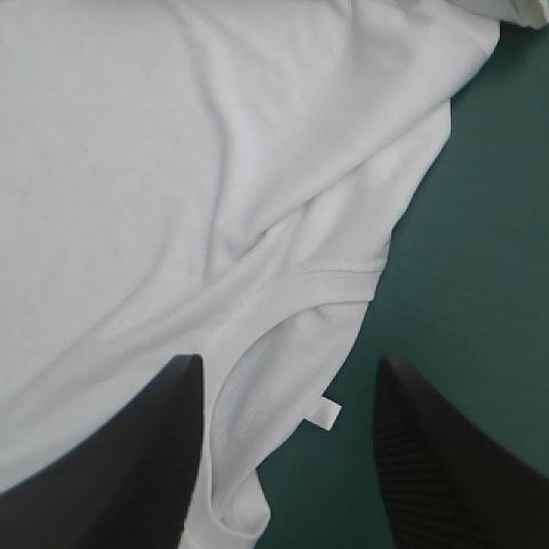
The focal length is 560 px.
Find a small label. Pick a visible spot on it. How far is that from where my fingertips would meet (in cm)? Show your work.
Where the fingertips would meet: at (288, 396), depth ~ 12.2 cm
Small label: at (327, 412), depth ~ 31.5 cm
Forward = object depth - fingertip depth = 31.5 - 12.2 = 19.3 cm
Right of the fingertips ~ 2.4 cm
Down from the fingertips ~ 5.9 cm
Total distance = sqrt(forward**2 + right**2 + down**2) = sqrt(19.3**2 + 2.4**2 + 5.9**2) = 20.3 cm
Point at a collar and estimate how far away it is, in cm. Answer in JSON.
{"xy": [295, 280], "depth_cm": 32.9}
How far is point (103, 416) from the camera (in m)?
0.33
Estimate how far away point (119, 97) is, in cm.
37.2
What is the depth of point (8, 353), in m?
0.35
